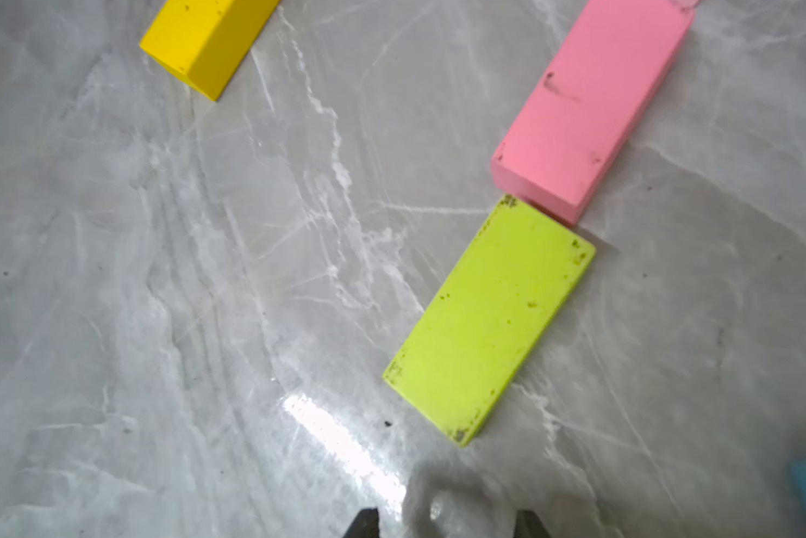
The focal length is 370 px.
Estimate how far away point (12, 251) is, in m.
0.16
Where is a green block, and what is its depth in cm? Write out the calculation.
Position in the image: (491, 320)
Endpoints: (423, 414), (554, 219)
Size in pixels = sqrt((554 - 423)^2 + (414 - 219)^2) = 235 px
True size: about 6.1 cm
Depth = focal length * true size / size in pixels = 370 * 6.1 / 235 = 9.6 cm
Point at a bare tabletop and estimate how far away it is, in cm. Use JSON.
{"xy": [182, 290], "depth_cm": 14.1}
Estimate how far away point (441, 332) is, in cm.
10.2
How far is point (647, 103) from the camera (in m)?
0.11
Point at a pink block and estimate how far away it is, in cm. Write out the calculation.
Position in the image: (593, 105)
Endpoints: (551, 63), (639, 117)
Size in pixels = sqrt((639 - 551)^2 + (117 - 63)^2) = 103 px
True size: about 2.9 cm
Depth = focal length * true size / size in pixels = 370 * 2.9 / 103 = 10.4 cm
